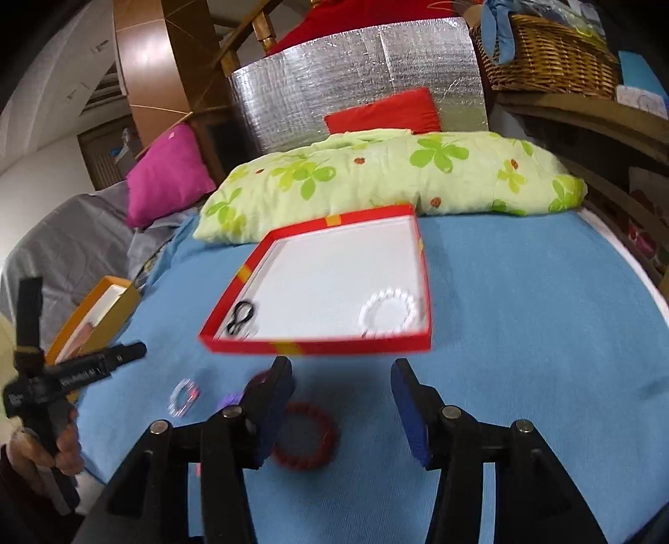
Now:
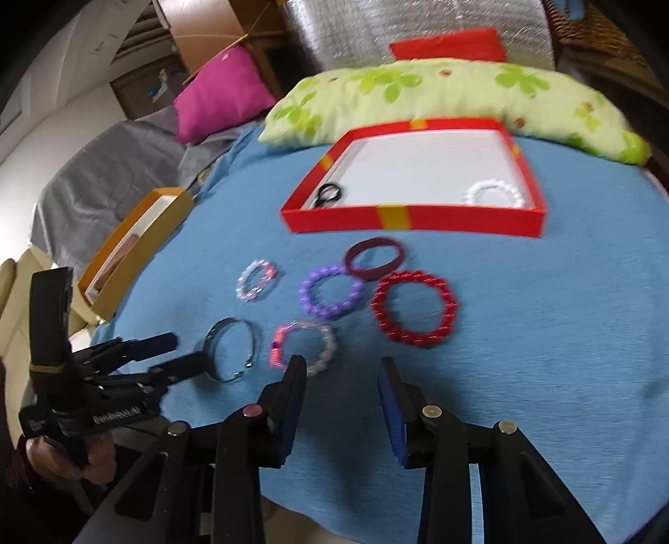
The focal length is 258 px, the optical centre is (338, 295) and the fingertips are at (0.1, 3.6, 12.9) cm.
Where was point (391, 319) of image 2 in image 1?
[280, 447]
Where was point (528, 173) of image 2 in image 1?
[427, 277]
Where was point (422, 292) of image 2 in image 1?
[306, 424]
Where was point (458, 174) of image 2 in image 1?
[359, 284]
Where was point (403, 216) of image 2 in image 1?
[295, 347]
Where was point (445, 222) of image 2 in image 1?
[333, 351]
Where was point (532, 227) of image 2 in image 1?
[421, 344]
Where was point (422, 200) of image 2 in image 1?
[319, 323]
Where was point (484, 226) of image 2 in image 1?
[371, 350]
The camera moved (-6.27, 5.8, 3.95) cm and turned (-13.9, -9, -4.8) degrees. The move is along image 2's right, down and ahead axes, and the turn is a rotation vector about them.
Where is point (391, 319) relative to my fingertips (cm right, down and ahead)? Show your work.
In image 1: (280, 447)
Lens distortion: too large to triangulate
Depth ≈ 17.7 cm
Right of the camera = (x − centre x) × depth / focal length = (391 − 338) × 17.7 / 258 = 3.6 cm
Down from the camera = (y − centre y) × depth / focal length = (319 − 295) × 17.7 / 258 = 1.6 cm
Offset = (right, down, depth) − fingertips = (3.6, 1.6, 17.7) − (0.1, 3.6, 12.9) = (3.5, -2.0, 4.8) cm
If I closed now, would that point be between the fingertips? no
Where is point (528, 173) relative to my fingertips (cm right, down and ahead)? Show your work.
In image 1: (427, 277)
Lens distortion: too large to triangulate
Depth ≈ 19.0 cm
Right of the camera ≈ 19.6 cm
Down from the camera ≈ -12.6 cm
Offset = (right, down, depth) − fingertips = (19.6, -12.6, 19.0) − (0.1, 3.6, 12.9) = (19.5, -16.2, 6.1) cm
If I closed now, would that point be between the fingertips? no
